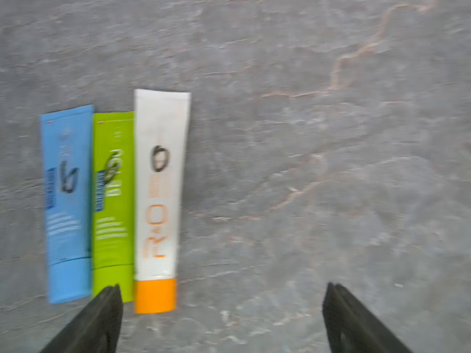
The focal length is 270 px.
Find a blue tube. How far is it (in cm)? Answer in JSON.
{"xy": [67, 127], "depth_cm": 24.1}
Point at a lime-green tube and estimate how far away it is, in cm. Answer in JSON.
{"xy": [113, 125], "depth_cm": 24.6}
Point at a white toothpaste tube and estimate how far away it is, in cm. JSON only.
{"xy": [161, 120], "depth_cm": 24.2}
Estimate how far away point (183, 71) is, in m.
0.280
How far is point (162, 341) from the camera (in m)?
0.199
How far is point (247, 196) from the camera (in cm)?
23.8
